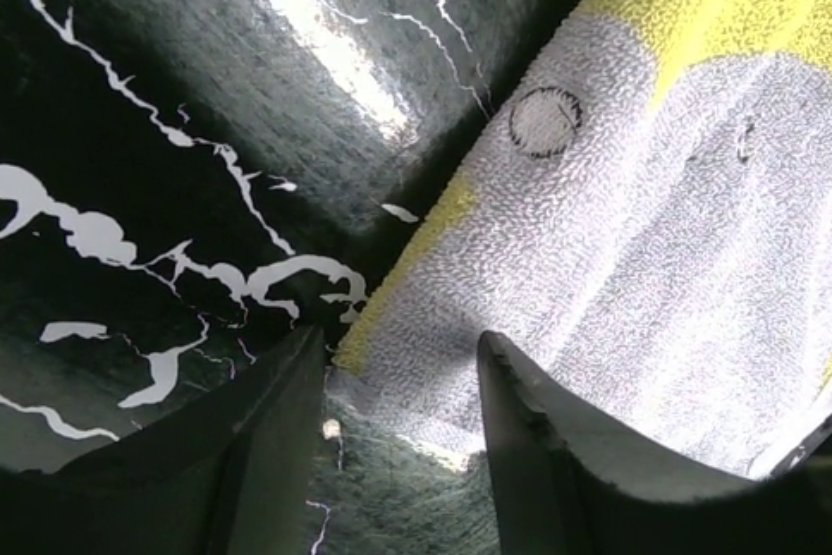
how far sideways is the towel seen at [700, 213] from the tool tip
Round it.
8 cm to the right
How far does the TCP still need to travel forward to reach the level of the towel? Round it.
roughly 5 cm
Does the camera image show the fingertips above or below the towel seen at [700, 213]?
below
